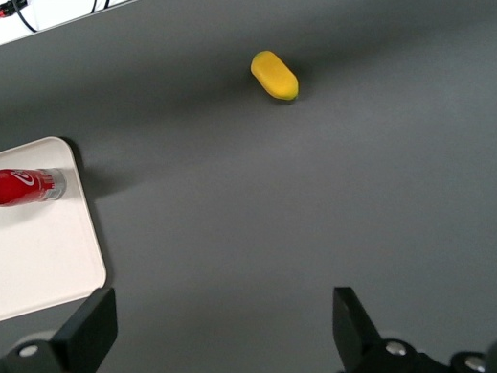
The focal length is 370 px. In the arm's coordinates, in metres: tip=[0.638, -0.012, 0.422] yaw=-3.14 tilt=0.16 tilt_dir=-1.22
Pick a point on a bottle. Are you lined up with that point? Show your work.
Bottle: pixel (4, 188)
Where the gripper would land: (254, 206)
Offset right in the image: about -0.323 m
Offset up in the image: about 0.038 m
Image right, in the arm's axes = (cos(yaw), sin(yaw)) = (cos(-3.14), sin(-3.14)) = (-1.000, -0.002)
Image up, in the arm's axes = (-sin(yaw), cos(yaw)) = (0.002, -1.000)
Move = offset right * image right + offset up * image up = -0.323 * (-1.000, -0.002) + 0.038 * (0.002, -1.000) = (0.323, -0.037) m
Goal = tip + move = (0.638, -0.012) + (0.323, -0.037) = (0.961, -0.049) m
Distance to move = sqrt(0.323^2 + (-0.037)^2) = 0.325 m
Lined up (within 0.02 m)? 0.325 >= 0.02, so no
